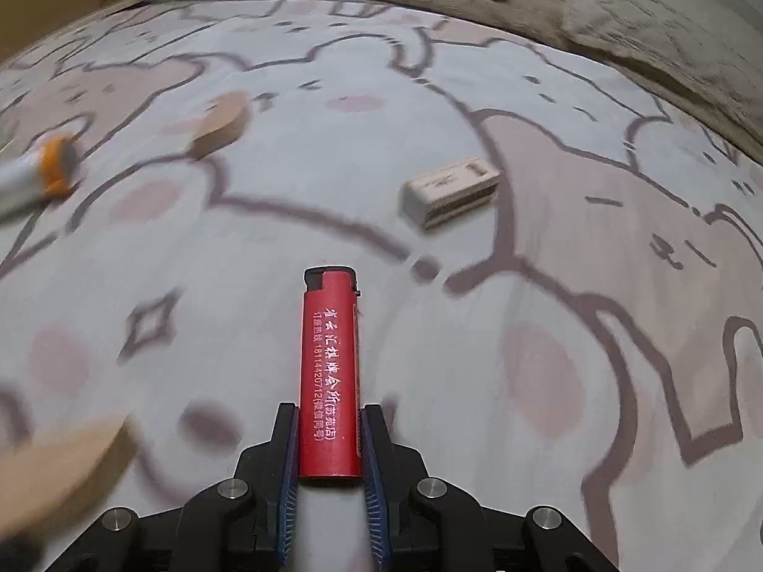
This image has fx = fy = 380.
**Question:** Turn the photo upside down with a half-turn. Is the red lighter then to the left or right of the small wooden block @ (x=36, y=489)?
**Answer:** left

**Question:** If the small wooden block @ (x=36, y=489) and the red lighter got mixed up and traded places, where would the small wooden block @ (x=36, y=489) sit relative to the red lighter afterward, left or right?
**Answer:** right

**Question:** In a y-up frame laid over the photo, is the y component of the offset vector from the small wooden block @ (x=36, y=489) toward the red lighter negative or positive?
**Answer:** positive

